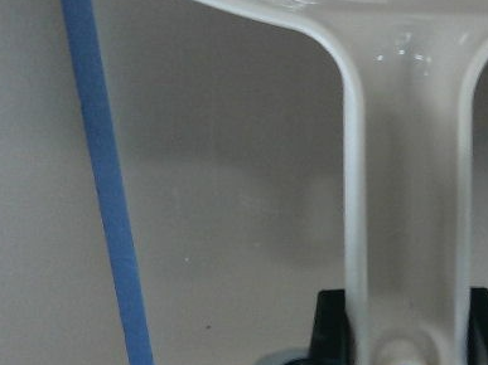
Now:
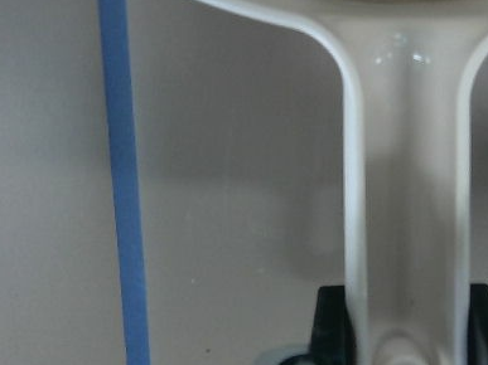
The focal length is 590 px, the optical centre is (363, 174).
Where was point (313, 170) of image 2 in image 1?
[304, 138]
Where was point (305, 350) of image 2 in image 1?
on the gripper
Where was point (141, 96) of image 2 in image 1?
[113, 68]
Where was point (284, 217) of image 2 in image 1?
[277, 188]
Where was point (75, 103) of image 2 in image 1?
[41, 81]
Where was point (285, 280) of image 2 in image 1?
[282, 252]
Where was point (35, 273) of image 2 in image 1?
[21, 260]
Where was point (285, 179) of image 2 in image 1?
[275, 149]
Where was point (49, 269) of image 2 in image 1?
[35, 256]
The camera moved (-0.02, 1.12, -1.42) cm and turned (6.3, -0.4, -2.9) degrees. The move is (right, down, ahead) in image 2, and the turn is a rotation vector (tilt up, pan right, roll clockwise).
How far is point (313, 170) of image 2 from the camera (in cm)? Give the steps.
Match in image 1: (304, 138)
Lens distortion: small
With the camera's turn undone = (304, 138) rotated by (-6.3, 0.4, 2.9) degrees = (308, 200)
Disparity in y = 200 - 170 = 30 px
Pixels from centre = 200 - 174 = 26 px
Depth = (focal length * move down - pixels from centre * move ahead) / disparity = (590 * 1.12 - 26 * (-1.42)) / 30 = (660.8 - (-36.92)) / 30 = 697.72 / 30 = 23.3 cm
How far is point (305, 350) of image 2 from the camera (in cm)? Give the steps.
Match in image 1: it moves with the camera, so can't triangulate
Depth by eye ≈ 12.1 cm
